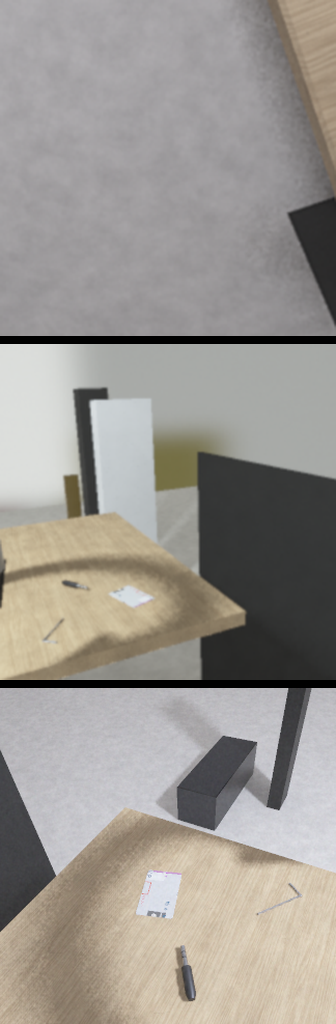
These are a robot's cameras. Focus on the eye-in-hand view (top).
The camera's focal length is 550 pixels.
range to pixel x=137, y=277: 1.387 m
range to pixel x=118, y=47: 1.078 m
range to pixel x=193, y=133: 1.189 m
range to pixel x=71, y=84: 1.113 m
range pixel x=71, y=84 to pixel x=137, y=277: 0.537 m
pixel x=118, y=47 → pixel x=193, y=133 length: 0.253 m
